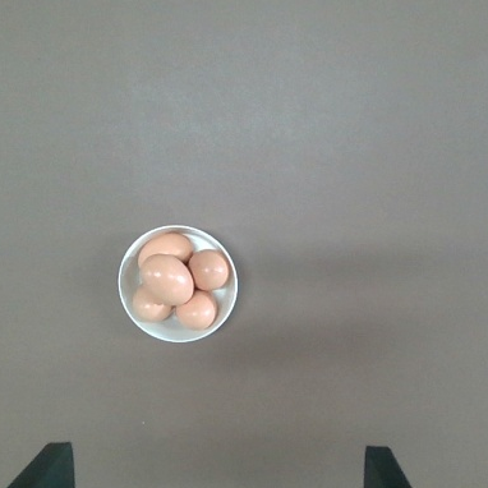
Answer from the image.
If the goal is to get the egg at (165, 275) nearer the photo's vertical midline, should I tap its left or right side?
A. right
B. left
B. left
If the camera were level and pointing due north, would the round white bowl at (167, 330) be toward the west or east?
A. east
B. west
B. west
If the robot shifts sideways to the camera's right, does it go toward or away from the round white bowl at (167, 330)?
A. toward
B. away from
B. away from
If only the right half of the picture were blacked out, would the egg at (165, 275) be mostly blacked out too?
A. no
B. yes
A. no
